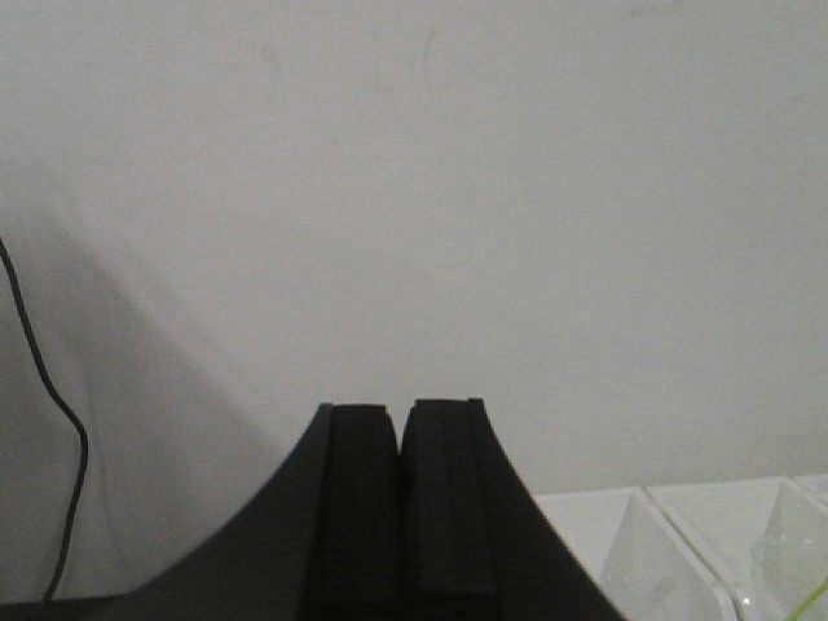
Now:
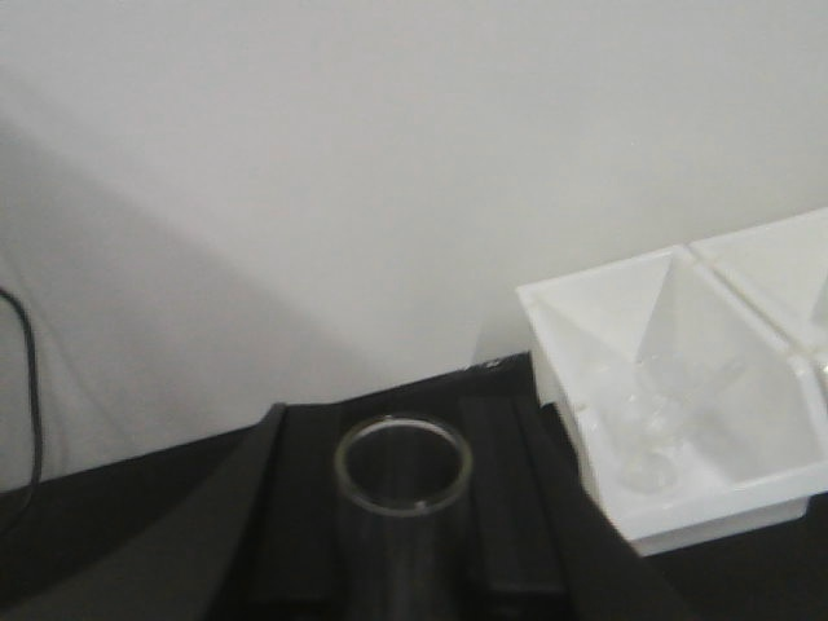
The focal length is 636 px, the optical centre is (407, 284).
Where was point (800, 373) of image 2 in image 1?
[721, 601]
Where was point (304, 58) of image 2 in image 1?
[367, 285]
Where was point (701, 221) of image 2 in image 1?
[662, 471]
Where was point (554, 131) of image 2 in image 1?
[546, 373]
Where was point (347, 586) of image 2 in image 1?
on the gripper
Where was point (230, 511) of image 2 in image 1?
on the gripper
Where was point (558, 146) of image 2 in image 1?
[548, 385]
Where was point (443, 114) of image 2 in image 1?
[462, 343]
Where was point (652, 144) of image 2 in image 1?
[623, 398]
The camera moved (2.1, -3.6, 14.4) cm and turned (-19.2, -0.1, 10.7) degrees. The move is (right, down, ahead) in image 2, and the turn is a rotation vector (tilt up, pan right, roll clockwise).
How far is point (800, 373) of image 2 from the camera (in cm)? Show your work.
In image 1: (721, 601)
Lens distortion: too large to triangulate
Depth by eye ≈ 42.3 cm
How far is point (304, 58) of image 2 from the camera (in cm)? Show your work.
In image 1: (367, 285)
Lens distortion: small
Without the rotation = (367, 285) rotated by (19.2, 0.1, -10.7) degrees = (346, 73)
Parallax in x = 346 - 304 = 42 px
Pixels from centre = 346 - 407 = -61 px
Depth = (focal length × move right - pixels from centre × move ahead) / parallax = (636 × 2.1 - (-61) × 14.4) / 42 = (1335.6 - (-878.4)) / 42 = 2214 / 42 = 52.7 cm
